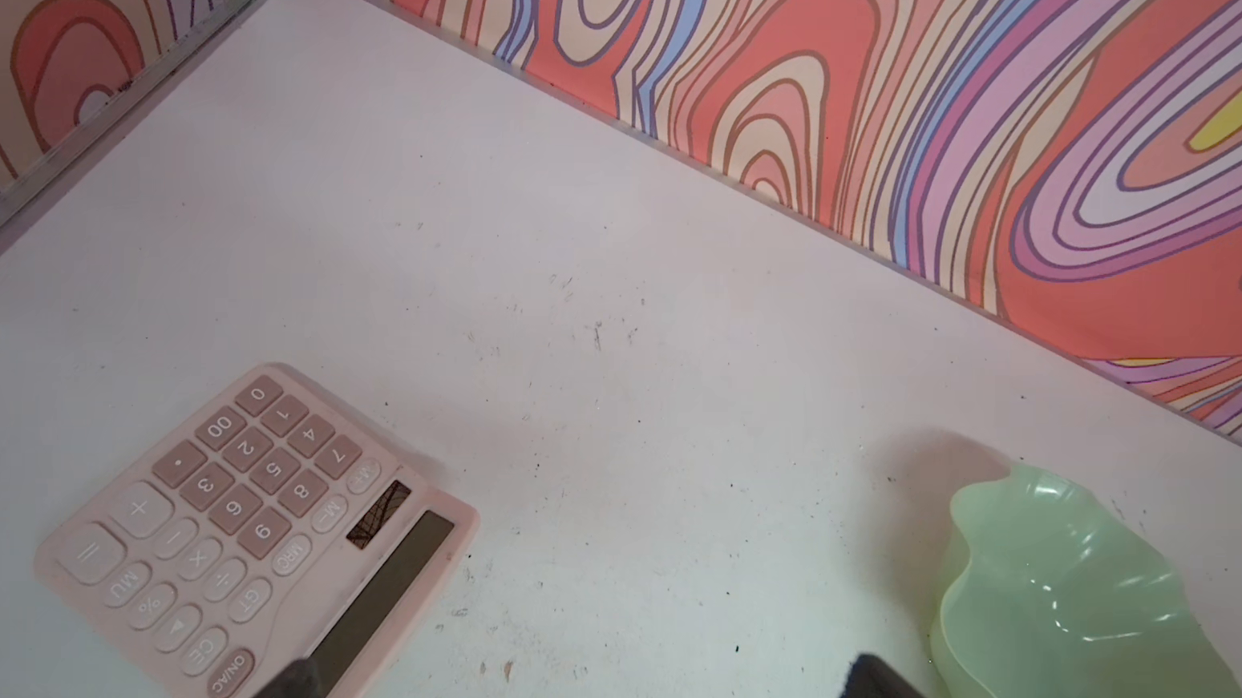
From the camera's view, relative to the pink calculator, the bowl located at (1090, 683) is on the right.
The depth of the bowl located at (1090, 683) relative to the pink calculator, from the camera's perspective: farther.
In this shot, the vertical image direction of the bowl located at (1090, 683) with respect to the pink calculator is down.
